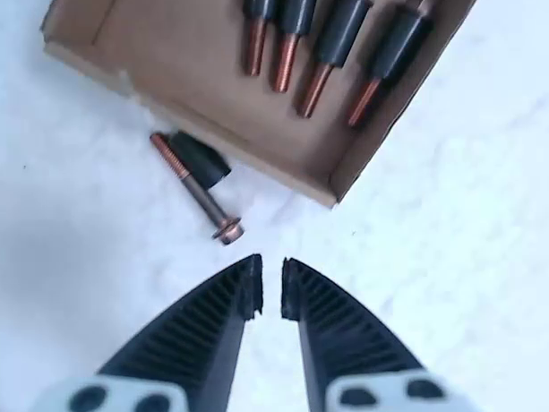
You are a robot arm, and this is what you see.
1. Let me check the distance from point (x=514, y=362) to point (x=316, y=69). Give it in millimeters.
roughly 229 mm
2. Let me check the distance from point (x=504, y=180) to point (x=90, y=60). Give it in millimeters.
roughly 226 mm
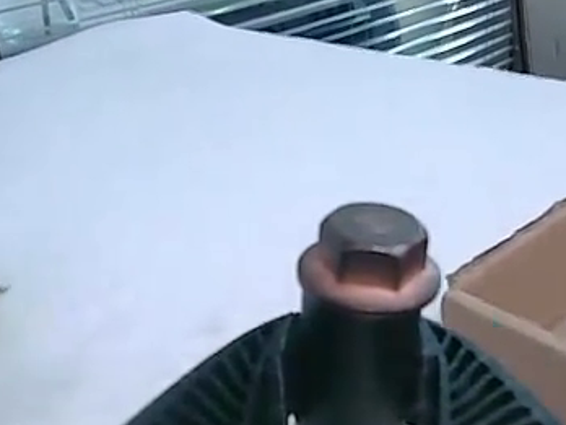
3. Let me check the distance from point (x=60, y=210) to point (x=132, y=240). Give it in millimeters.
roughly 54 mm
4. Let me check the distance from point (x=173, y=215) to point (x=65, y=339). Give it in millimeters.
roughly 90 mm
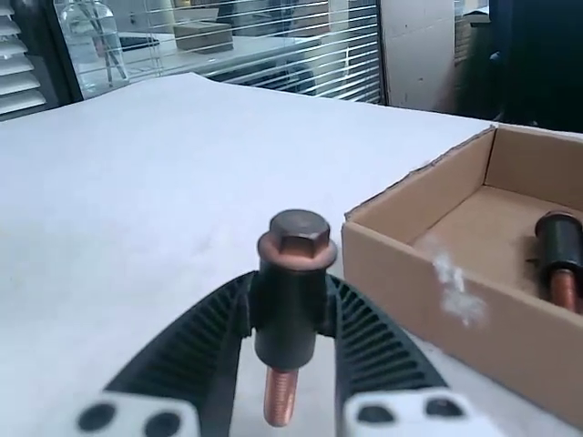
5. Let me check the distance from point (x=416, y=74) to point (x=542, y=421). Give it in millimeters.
roughly 1299 mm
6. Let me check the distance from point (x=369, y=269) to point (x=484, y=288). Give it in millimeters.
roughly 50 mm
